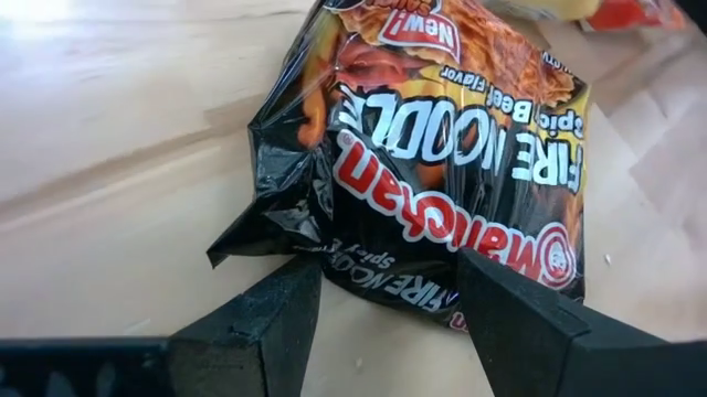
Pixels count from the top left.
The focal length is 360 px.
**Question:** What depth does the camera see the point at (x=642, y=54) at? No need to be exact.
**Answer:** 27 cm

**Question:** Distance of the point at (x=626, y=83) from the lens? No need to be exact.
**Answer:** 24 cm

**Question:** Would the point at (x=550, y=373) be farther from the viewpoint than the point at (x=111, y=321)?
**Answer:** no

